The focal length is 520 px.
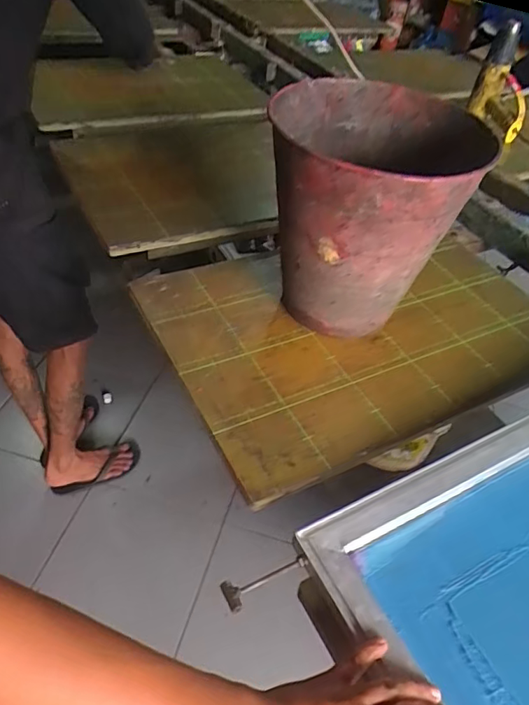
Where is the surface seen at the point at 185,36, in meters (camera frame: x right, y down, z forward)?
(-0.238, -0.957, 1.582)

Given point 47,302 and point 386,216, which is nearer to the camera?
point 386,216

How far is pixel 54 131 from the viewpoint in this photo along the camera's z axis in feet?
3.894

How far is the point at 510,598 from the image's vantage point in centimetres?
48.8

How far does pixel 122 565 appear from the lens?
1.530 meters

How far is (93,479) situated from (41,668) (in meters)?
1.302

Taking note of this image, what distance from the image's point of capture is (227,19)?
155.4 centimetres

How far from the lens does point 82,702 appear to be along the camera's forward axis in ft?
1.028

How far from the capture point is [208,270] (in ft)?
2.672

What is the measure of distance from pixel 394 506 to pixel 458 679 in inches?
5.92

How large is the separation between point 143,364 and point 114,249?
3.891 ft

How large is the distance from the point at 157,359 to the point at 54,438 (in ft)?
2.078

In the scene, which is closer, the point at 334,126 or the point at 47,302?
the point at 334,126

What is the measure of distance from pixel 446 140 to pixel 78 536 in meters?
1.400

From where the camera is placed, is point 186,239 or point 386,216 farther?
point 186,239

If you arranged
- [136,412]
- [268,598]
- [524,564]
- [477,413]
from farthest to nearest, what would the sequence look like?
[136,412], [268,598], [477,413], [524,564]

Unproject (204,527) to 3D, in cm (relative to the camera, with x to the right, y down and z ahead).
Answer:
(-17.9, 52.1, 156.3)

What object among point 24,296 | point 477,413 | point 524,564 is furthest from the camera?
point 24,296

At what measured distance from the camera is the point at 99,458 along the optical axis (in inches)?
60.12

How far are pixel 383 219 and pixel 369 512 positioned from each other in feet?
0.975

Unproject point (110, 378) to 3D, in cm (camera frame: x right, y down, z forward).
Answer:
(-58.2, 9.7, 198.5)

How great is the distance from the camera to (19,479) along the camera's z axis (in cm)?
152.2

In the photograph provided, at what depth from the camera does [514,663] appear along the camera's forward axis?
0.453 meters
